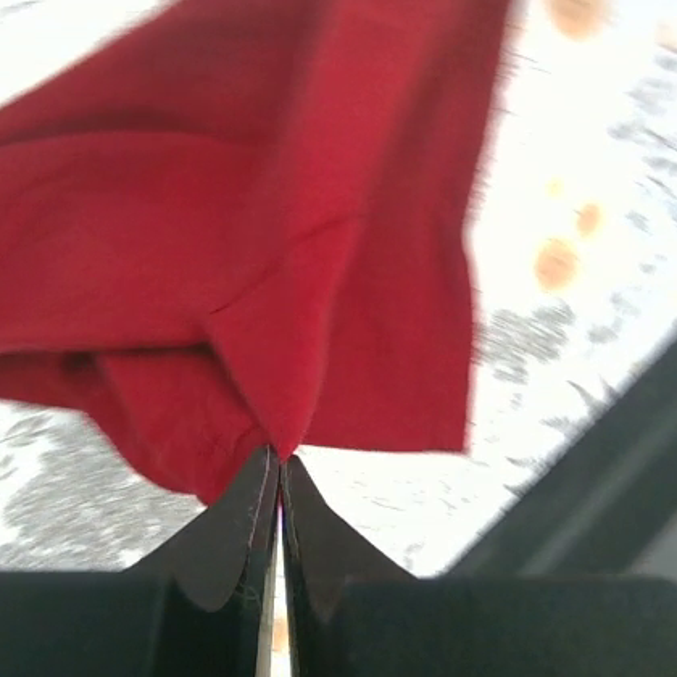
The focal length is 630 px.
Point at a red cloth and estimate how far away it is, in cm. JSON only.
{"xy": [194, 244], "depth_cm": 35.8}
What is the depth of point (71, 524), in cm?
37.1
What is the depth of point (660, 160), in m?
0.45
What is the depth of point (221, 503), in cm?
10.6
